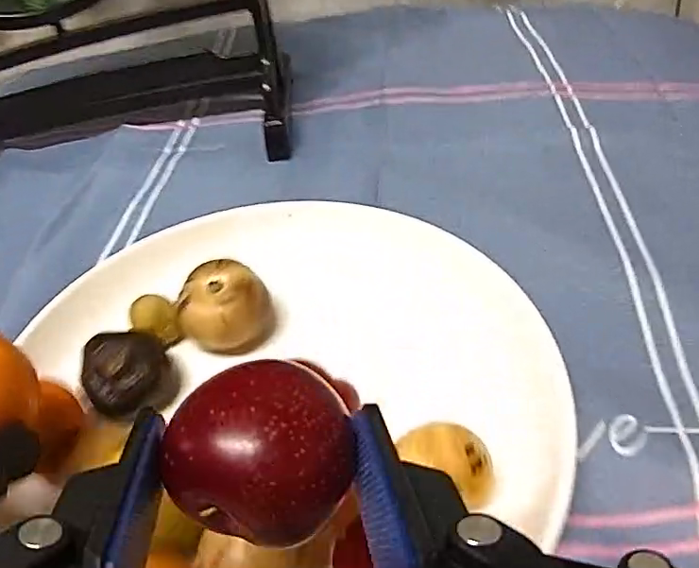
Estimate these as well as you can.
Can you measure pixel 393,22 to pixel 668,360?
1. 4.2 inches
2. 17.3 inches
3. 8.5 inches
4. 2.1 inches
2
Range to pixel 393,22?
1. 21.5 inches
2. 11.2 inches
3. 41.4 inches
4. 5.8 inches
1
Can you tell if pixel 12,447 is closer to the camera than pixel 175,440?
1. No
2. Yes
1
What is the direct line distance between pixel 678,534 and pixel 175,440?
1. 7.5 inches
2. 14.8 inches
1
